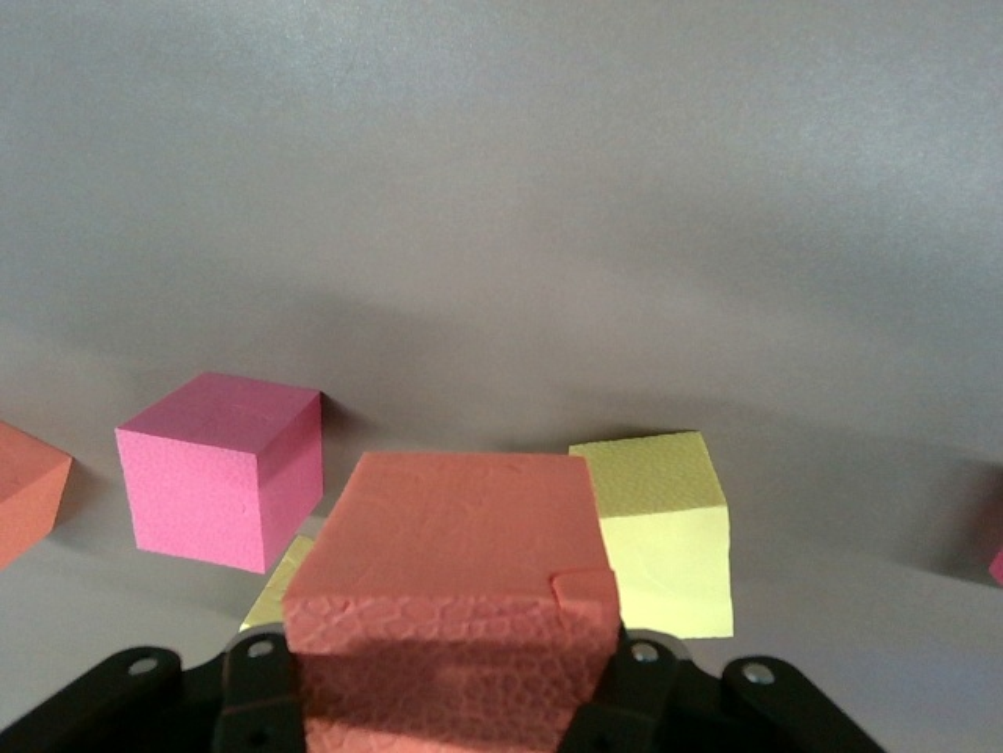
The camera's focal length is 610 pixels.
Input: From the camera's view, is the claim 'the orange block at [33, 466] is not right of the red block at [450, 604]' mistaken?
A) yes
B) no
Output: B)
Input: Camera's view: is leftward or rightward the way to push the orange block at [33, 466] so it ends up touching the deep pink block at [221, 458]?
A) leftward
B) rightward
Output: B)
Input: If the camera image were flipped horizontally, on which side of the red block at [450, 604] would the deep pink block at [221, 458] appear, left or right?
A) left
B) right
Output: B)
